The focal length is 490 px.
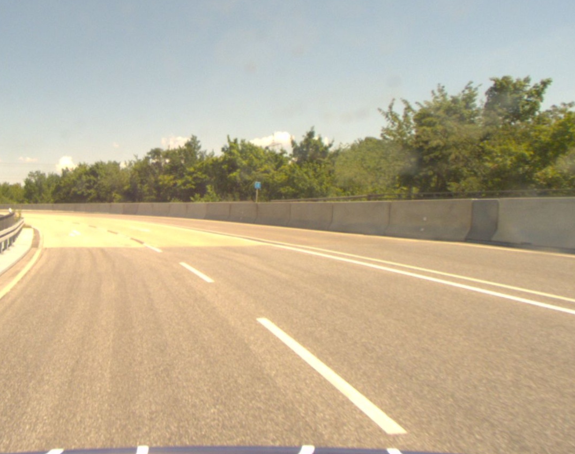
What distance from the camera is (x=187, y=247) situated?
54.7 feet

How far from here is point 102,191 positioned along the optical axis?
7077cm

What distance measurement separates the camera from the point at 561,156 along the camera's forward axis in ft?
69.7

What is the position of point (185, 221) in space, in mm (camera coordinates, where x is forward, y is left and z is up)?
(31794, 7005, 305)

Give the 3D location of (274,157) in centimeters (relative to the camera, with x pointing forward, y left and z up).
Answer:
(4834, 190, 674)

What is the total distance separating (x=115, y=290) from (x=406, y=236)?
11.2 m

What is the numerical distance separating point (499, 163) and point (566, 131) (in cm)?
226

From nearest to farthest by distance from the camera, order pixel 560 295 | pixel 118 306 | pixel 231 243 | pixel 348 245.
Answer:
1. pixel 118 306
2. pixel 560 295
3. pixel 348 245
4. pixel 231 243

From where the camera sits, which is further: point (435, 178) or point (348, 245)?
point (435, 178)

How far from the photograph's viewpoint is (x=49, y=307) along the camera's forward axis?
23.7 feet

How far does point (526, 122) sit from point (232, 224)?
1488 centimetres

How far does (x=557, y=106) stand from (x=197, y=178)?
3538 cm

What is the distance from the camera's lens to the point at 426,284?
9.70 meters

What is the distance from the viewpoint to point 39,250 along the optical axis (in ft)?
51.8

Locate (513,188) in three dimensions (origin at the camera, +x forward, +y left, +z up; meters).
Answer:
(22.50, -8.17, 1.58)

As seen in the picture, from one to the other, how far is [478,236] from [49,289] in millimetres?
11466

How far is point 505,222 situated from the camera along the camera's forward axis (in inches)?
573

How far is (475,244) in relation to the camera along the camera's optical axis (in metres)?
15.1

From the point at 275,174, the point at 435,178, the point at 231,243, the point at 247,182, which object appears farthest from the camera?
the point at 247,182

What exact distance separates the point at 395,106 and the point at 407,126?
322 cm

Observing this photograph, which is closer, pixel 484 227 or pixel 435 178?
pixel 484 227

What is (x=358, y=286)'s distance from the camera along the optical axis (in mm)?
9499

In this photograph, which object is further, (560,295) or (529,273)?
(529,273)
